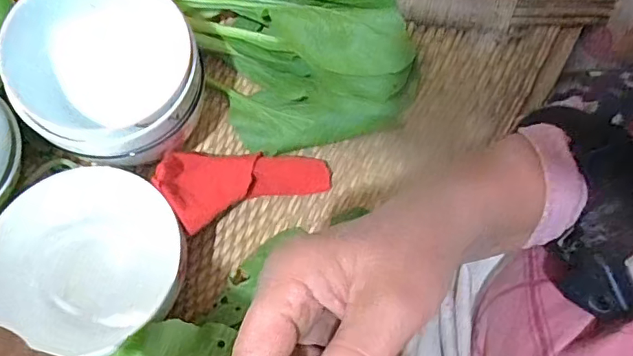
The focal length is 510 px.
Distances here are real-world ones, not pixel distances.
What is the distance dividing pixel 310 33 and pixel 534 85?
0.18m

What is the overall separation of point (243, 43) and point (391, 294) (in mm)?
307

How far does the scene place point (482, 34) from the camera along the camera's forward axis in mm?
410

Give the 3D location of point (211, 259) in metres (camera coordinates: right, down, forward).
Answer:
(-0.081, 0.063, 0.396)

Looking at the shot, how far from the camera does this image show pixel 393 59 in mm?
406

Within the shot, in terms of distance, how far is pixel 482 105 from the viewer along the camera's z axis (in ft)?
1.31

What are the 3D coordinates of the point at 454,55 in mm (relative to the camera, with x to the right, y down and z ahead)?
(113, -101, 422)

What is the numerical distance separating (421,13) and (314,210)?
184mm

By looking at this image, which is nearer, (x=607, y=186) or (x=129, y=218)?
(x=607, y=186)

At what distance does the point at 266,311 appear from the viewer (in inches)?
7.43

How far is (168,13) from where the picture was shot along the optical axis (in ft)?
1.17

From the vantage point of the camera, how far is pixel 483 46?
411 mm

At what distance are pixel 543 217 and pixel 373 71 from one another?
196 millimetres

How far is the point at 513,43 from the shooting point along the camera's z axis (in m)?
0.40

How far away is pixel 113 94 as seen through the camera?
0.37m

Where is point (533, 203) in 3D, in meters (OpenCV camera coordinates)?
(0.103, 0.012, 0.243)

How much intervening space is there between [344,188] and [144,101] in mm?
163

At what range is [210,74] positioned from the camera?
0.47m

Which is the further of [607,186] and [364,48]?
[364,48]

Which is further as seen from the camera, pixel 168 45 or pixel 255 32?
pixel 255 32

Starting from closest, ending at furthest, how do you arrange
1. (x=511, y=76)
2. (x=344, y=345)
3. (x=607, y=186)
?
(x=344, y=345) < (x=607, y=186) < (x=511, y=76)

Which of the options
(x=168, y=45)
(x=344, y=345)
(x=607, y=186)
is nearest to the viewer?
(x=344, y=345)

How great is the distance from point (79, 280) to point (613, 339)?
0.33m
